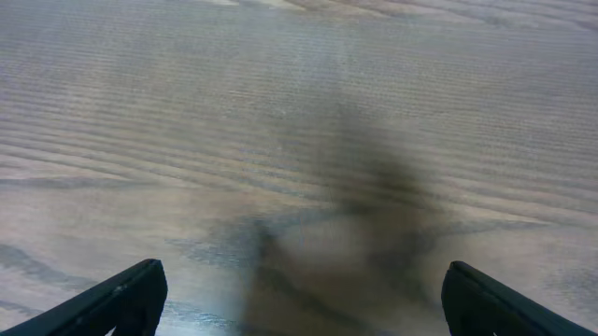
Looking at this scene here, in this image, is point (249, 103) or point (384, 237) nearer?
point (384, 237)

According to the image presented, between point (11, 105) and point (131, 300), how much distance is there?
24.2 cm

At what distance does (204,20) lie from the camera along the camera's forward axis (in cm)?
26.6

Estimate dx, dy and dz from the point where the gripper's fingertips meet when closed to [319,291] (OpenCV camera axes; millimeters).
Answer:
(10, 34, 71)

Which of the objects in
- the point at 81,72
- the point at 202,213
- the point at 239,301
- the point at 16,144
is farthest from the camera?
the point at 81,72

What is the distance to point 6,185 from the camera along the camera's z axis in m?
0.197

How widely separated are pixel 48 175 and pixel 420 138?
0.252m

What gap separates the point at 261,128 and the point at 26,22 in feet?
0.797

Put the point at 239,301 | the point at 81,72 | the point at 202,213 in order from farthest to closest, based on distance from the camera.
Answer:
the point at 81,72
the point at 202,213
the point at 239,301

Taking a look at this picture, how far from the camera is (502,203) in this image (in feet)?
0.616

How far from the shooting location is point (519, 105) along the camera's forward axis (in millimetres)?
221

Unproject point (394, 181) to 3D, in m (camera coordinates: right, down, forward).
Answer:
(0.060, 0.008, 0.196)

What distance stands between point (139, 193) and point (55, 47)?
0.553ft

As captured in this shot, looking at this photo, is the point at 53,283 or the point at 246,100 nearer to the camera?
the point at 53,283

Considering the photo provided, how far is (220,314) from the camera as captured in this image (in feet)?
0.532

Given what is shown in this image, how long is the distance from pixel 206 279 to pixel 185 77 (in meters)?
0.154

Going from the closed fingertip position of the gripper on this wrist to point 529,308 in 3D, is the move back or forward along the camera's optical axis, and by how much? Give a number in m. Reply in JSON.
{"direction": "back", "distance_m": 0.030}

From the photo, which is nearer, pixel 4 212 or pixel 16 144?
pixel 4 212

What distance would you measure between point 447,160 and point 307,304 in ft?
0.422

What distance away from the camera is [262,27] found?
0.260m

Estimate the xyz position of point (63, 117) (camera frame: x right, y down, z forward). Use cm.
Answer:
(-17.6, -3.8, 22.1)

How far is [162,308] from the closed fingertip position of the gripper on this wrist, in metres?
0.046

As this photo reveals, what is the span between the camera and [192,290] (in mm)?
168

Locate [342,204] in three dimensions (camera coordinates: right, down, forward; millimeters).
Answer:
(25, 23, 189)

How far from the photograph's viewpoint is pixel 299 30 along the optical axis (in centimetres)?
25.9

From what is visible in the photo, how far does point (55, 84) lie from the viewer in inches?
9.25

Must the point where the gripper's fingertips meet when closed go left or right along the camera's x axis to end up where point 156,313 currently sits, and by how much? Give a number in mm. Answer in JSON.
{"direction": "left", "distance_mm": 44}
